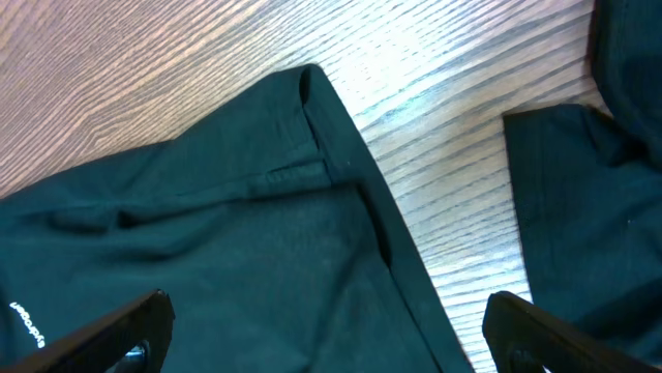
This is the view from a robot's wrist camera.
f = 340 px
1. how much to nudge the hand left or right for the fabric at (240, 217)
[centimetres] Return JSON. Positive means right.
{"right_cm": -6.9}
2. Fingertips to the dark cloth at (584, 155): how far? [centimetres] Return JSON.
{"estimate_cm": 17.9}
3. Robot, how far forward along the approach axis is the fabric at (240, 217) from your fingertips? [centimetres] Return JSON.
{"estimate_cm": 15.5}
